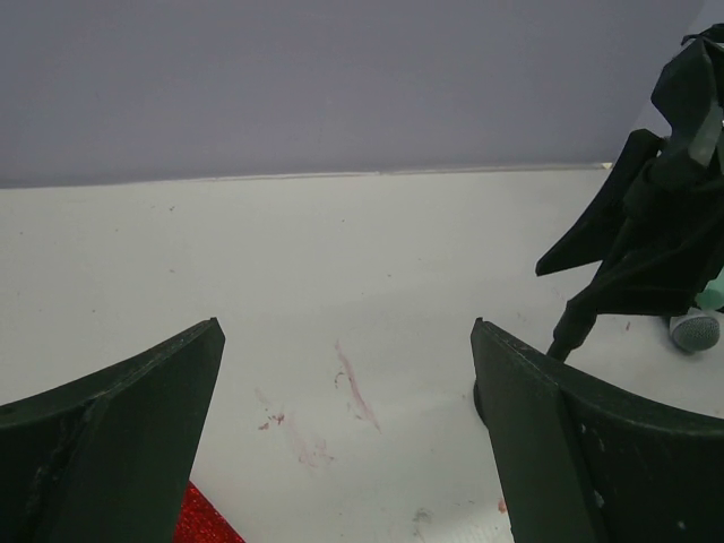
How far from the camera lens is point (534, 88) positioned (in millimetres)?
777

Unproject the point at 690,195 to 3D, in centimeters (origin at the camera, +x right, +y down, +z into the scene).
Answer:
(19.9, -5.0, 26.8)

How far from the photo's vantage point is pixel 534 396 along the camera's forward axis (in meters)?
0.10

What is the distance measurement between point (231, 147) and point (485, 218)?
0.41 meters

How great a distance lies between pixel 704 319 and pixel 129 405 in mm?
629

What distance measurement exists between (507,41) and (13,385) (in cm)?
78.1

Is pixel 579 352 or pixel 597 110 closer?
pixel 579 352

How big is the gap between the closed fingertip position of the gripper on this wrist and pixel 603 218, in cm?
26.1

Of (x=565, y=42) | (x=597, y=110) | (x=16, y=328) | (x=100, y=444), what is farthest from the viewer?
(x=597, y=110)

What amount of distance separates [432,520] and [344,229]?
395mm

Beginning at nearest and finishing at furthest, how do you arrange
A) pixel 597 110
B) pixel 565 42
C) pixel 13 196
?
pixel 13 196
pixel 565 42
pixel 597 110

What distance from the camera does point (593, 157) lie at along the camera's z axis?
94.2 cm

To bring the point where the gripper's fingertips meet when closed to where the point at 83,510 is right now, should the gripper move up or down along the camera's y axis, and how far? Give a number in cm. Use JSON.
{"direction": "down", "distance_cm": 2.2}

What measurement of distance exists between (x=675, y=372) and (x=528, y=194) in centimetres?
39.0

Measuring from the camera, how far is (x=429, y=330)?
0.51 metres

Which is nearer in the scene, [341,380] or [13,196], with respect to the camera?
[341,380]

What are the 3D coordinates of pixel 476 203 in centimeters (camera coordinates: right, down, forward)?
(18.9, -12.4, 74.6)

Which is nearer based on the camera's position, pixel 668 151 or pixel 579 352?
pixel 668 151

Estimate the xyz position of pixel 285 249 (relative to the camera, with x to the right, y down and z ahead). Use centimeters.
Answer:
(-10.4, -3.6, 58.3)

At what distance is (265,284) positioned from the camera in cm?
53.0

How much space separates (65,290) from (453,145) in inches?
25.10

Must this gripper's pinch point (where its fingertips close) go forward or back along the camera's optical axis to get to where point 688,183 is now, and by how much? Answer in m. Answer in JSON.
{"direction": "forward", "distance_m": 0.113}

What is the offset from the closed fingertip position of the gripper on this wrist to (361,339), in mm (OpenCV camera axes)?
(2, 51, 339)

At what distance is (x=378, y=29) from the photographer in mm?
625

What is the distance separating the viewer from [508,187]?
80.6 centimetres

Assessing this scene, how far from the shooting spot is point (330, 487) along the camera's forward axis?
365 millimetres

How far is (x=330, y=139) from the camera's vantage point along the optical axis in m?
0.72
